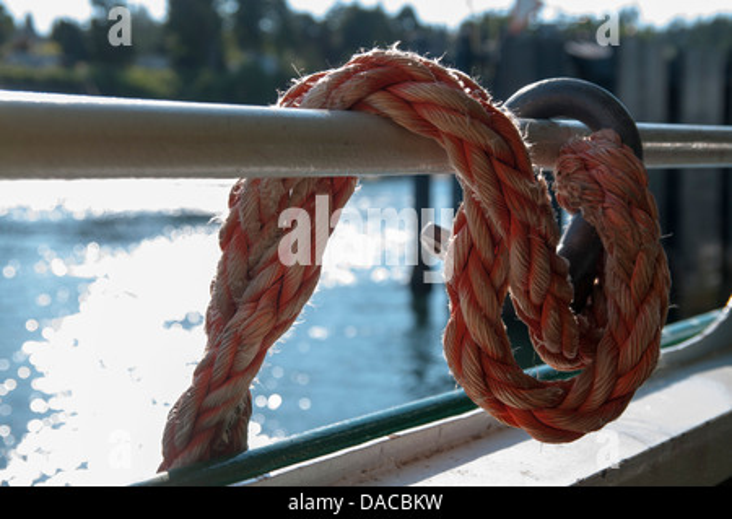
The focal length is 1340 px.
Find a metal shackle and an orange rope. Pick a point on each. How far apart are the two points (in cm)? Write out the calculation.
Metal shackle: at (596, 121), depth: about 104.1 cm
Orange rope: at (477, 266), depth: about 93.8 cm
Gap in the image plane: about 15.1 cm
Depth gap = 104.1 - 93.8 = 10.3 cm
Total distance = sqrt(gap in the image plane^2 + depth gap^2) = sqrt(15.1^2 + 10.3^2) = 18.3 cm
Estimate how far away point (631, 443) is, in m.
1.22
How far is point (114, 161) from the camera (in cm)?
79.0
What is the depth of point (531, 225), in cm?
93.2
